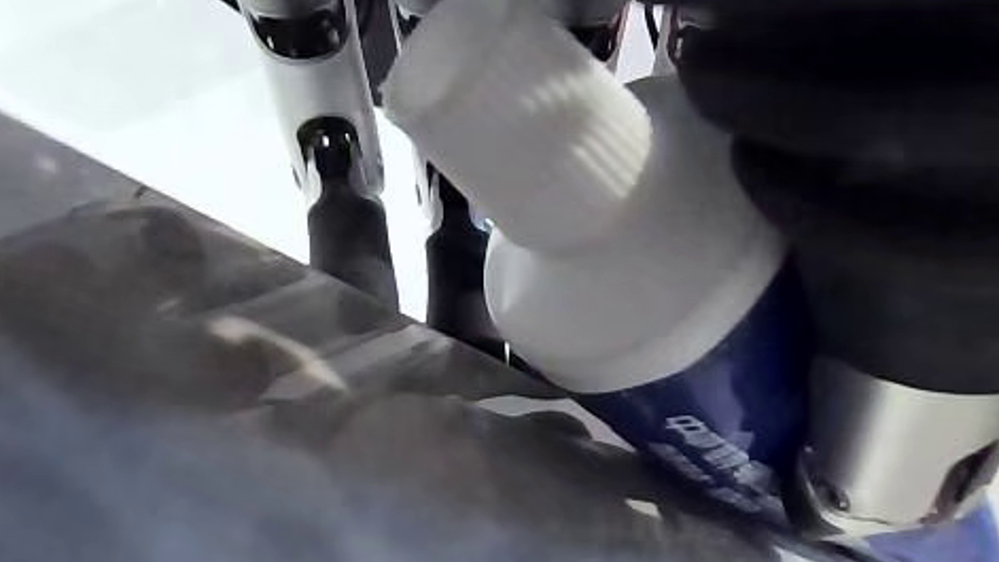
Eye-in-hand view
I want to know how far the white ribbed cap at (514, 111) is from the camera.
roughly 6 centimeters

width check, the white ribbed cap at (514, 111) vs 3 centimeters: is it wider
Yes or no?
no

